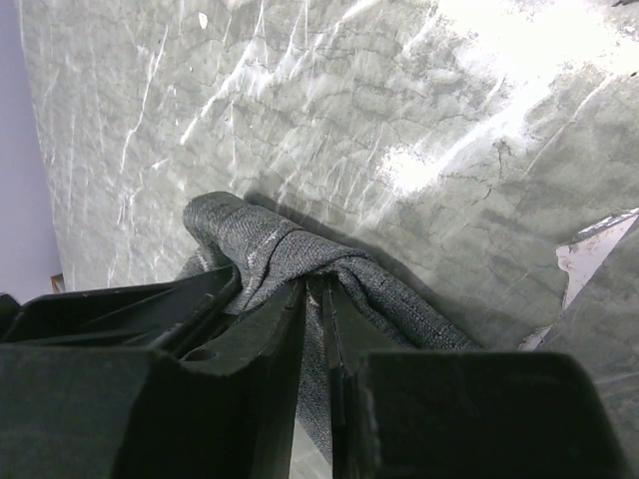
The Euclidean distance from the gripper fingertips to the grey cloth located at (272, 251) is 21 millimeters.
